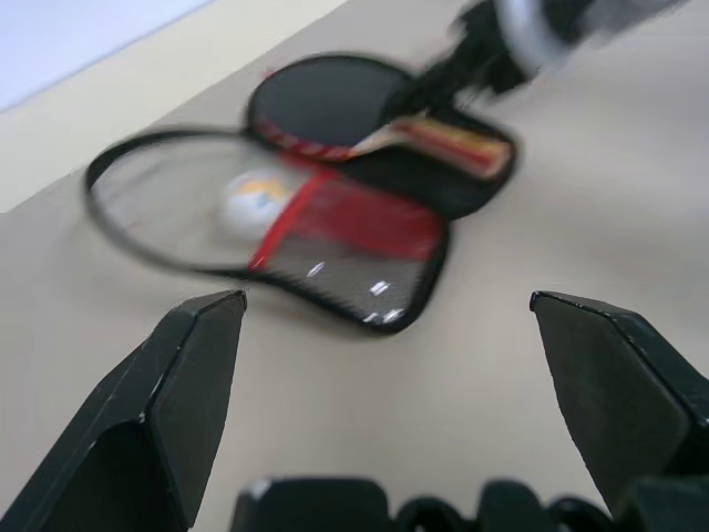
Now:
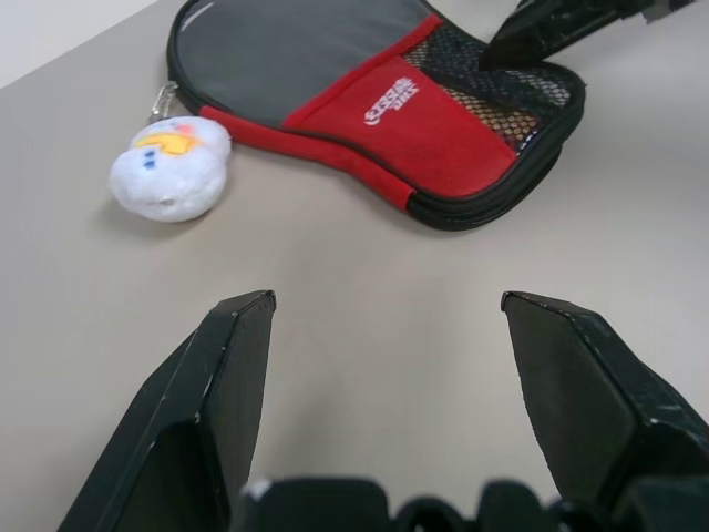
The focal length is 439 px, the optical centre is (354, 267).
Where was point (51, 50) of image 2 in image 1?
[148, 119]
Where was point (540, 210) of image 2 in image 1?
[496, 227]
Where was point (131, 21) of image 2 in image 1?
[205, 96]
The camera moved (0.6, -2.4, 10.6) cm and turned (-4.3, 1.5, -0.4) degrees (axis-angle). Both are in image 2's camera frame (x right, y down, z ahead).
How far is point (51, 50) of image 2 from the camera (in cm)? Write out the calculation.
Match in image 1: (148, 119)
Lens distortion: small
Corrected for the turn = (148, 119) rotated by (4.3, -1.5, 0.4) degrees = (129, 78)
Disparity in x = 129 - 51 = 78 px
Pixels from centre = 129 - 354 = -225 px
Depth = (focal length · move right - pixels from centre · move ahead) / disparity = (439 · 0.6 - (-225) · 10.6) / 78 = (263.4 - (-2385)) / 78 = 2648.4 / 78 = 34.0 cm
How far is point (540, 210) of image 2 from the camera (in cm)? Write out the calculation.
Match in image 1: (496, 227)
Lens distortion: small
Corrected for the turn = (496, 227) rotated by (4.3, -1.5, 0.4) degrees = (485, 195)
Disparity in x = 485 - 540 = -55 px
Pixels from centre = 485 - 354 = 131 px
Depth = (focal length · move right - pixels from centre · move ahead) / disparity = (439 · 0.6 - 131 · 10.6) / (-55) = (263.4 - 1388.6) / (-55) = -1125.2 / (-55) = 20.5 cm
